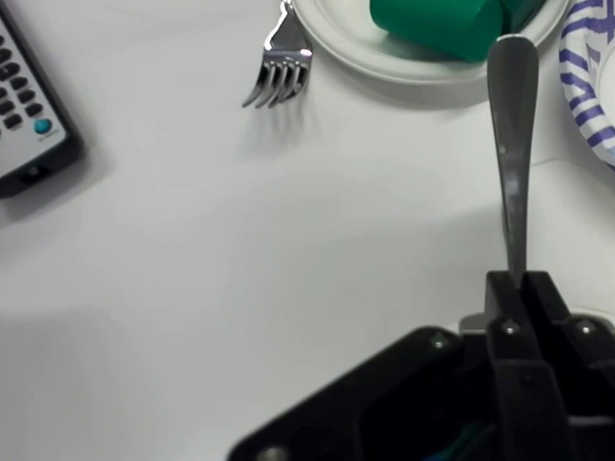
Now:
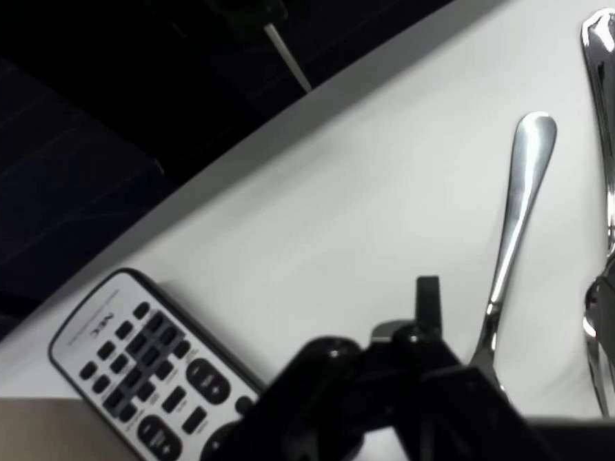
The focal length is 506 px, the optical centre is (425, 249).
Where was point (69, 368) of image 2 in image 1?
out of view
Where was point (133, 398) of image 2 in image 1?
out of view
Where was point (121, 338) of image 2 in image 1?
out of view
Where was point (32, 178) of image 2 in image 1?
out of view
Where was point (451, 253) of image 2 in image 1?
out of view
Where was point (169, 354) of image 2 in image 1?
out of view
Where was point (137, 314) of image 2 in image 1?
out of view
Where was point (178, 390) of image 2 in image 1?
out of view
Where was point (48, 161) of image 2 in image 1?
out of view
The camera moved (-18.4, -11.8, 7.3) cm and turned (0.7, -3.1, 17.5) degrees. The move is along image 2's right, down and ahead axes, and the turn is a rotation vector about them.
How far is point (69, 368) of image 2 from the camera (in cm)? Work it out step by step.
In image 1: out of view, so can't triangulate
Estimated depth ≈ 20.9 cm
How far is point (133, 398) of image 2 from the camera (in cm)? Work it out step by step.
In image 1: out of view, so can't triangulate
Estimated depth ≈ 20.2 cm
